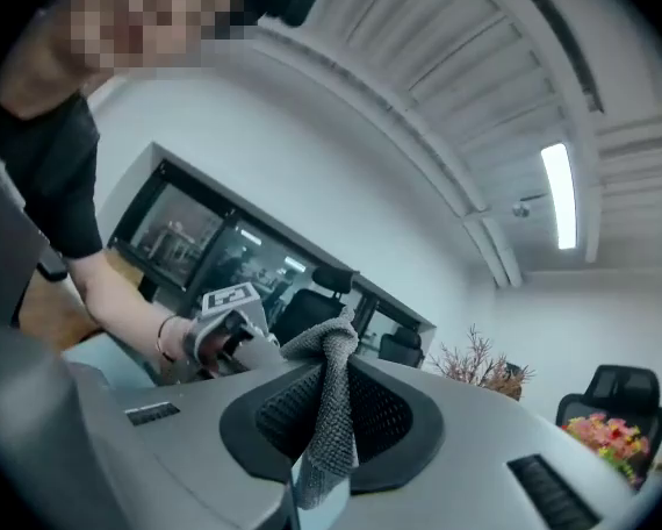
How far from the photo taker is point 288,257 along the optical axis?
1887 millimetres

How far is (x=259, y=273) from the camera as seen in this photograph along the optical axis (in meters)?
1.763

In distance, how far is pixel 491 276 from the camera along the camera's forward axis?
8.615 ft

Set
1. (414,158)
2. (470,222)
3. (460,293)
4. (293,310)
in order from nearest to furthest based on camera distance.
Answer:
(293,310)
(414,158)
(470,222)
(460,293)

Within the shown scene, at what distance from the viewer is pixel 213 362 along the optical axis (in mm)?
140

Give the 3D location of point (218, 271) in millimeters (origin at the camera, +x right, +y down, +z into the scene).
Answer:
(-1121, 59, 1594)

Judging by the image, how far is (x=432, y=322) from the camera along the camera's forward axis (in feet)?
7.912

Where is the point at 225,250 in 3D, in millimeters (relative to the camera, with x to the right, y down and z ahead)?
(-1058, -150, 1625)

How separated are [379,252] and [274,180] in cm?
137.5

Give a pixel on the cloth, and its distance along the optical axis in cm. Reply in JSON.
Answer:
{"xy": [337, 370], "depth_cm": 9.5}

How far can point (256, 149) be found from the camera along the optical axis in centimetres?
149.0

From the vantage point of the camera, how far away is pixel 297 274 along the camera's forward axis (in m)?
1.925

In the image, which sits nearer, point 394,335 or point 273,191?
point 273,191

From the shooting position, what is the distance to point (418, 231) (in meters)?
2.311

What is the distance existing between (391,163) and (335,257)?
1.578 metres

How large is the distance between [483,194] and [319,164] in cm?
183.5

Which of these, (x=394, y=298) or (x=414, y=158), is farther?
(x=394, y=298)

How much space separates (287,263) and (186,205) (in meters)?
1.219
